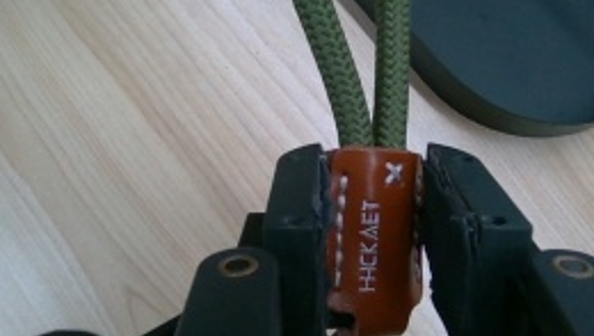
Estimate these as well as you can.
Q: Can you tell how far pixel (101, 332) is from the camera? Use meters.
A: I'd say 0.244 m.
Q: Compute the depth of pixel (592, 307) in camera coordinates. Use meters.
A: It's 0.060 m away.
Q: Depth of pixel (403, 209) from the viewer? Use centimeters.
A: 9.5 cm from the camera.
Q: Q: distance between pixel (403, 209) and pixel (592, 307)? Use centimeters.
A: Just about 4.0 cm.
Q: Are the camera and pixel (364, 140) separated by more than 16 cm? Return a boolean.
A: false
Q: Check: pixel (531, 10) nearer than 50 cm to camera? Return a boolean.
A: true
